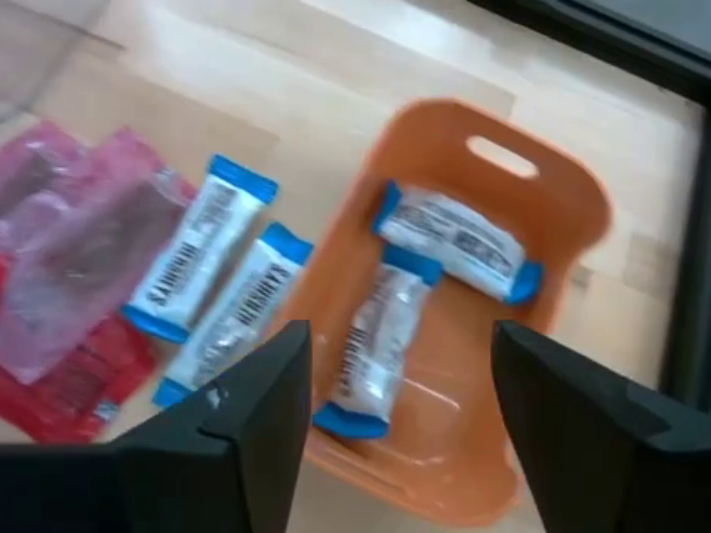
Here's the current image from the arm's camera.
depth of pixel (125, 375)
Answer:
21.1 cm
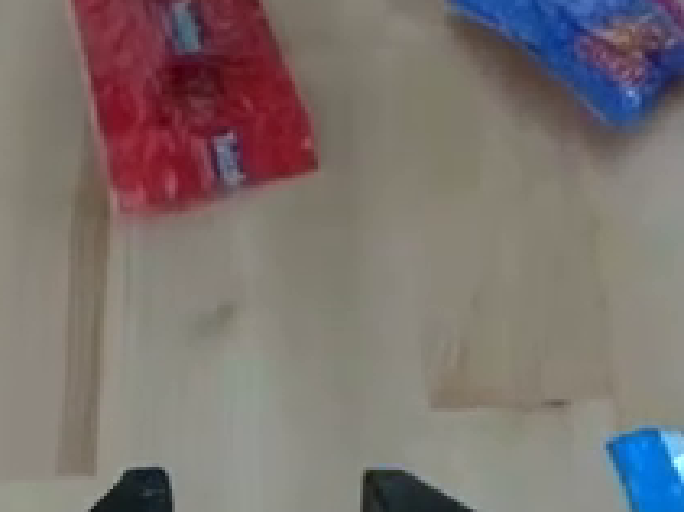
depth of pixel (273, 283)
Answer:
29.3 cm
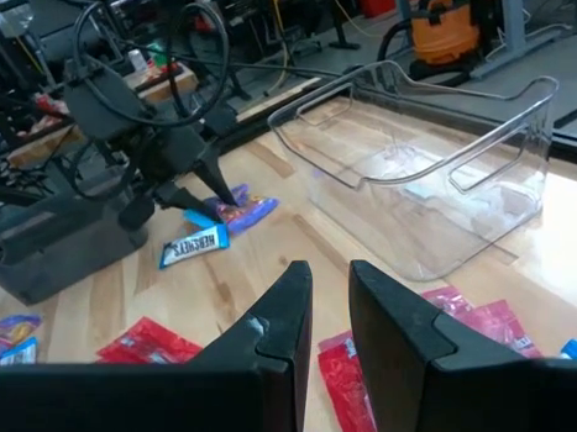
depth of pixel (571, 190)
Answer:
31.1 cm
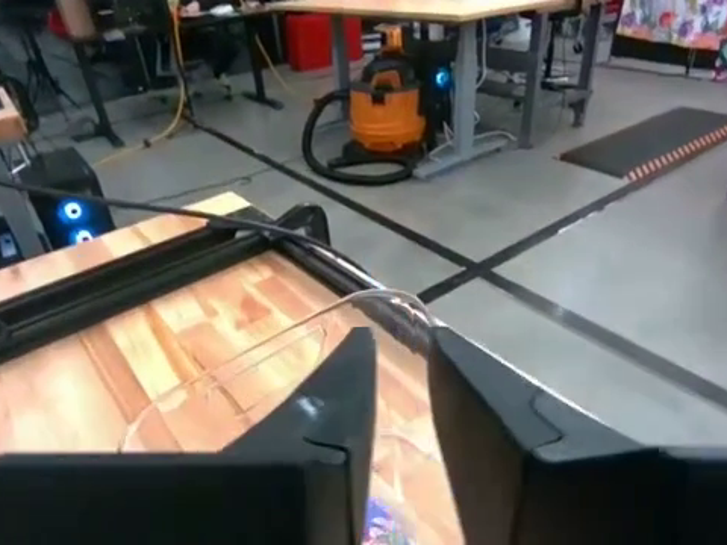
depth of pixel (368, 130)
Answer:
306.3 cm
